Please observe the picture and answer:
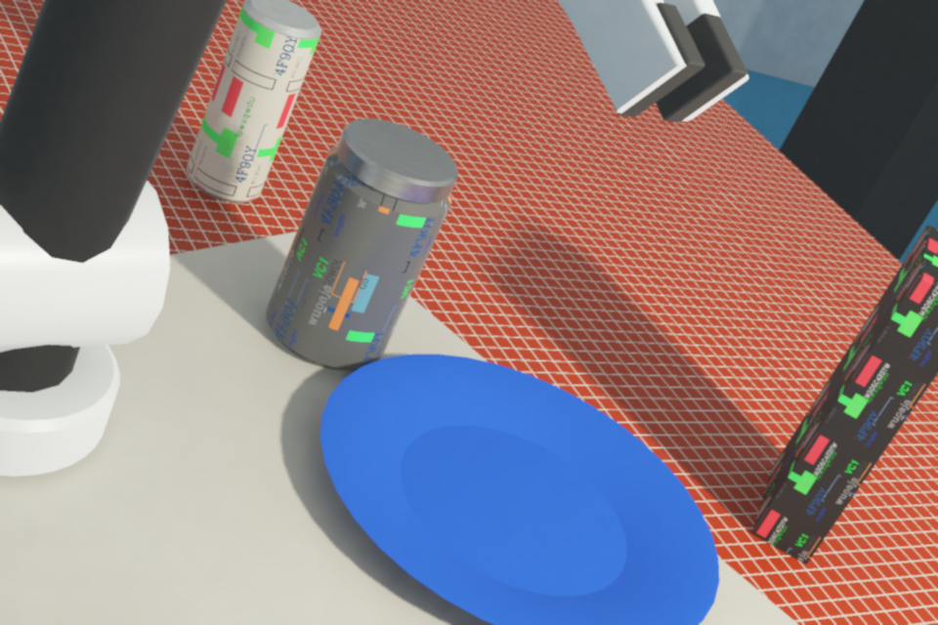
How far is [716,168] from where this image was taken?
144.2 cm

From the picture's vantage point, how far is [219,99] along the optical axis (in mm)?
972

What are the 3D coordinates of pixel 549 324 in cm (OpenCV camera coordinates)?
(5.7, 0.9, 104.3)

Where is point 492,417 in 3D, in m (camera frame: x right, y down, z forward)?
(0.014, 0.064, 0.897)

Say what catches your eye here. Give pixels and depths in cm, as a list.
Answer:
- plate (516, 496): 84.3 cm
- jar (362, 244): 83.3 cm

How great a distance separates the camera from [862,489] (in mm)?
1025

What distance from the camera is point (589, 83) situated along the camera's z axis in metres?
1.501

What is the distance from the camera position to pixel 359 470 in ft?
2.593

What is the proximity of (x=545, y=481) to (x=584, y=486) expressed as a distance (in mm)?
27

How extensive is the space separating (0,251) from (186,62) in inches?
4.65

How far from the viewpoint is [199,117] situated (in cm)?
109.3

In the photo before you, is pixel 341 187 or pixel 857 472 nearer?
pixel 341 187

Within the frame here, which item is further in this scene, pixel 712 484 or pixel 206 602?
pixel 712 484

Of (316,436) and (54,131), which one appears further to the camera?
(316,436)

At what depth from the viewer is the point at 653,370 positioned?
104.7 cm

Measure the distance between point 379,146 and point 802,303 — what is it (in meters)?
0.540

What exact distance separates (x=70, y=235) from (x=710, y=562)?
1.334 feet

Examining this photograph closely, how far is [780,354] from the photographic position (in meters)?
1.152
